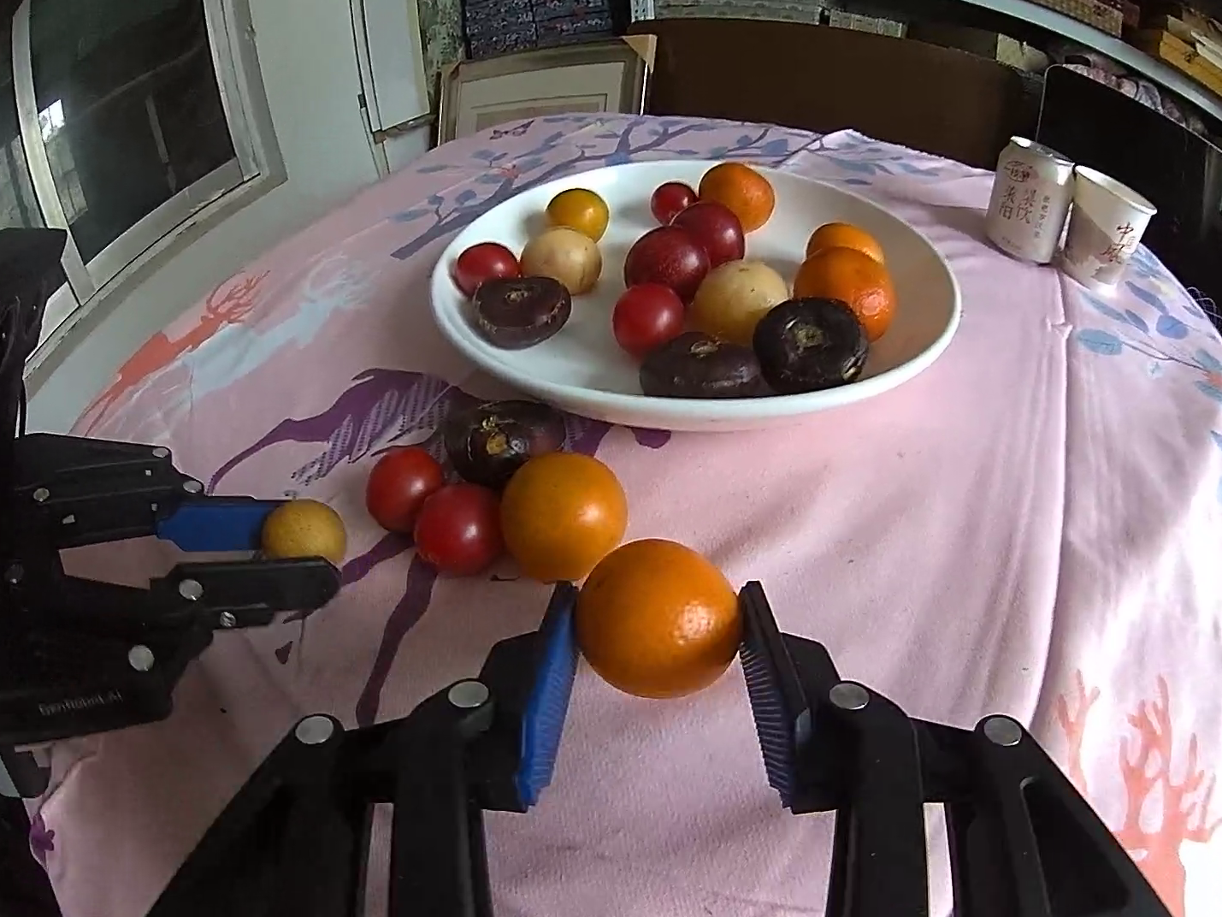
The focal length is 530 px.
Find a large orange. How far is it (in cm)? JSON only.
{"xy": [659, 630], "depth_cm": 10.2}
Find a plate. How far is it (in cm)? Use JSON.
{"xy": [579, 372], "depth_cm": 21.3}
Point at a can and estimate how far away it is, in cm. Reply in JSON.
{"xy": [1035, 179], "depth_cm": 26.5}
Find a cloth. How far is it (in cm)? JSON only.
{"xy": [1064, 530], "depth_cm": 15.7}
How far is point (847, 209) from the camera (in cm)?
28.7
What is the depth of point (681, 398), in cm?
17.2
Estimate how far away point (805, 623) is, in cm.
14.7
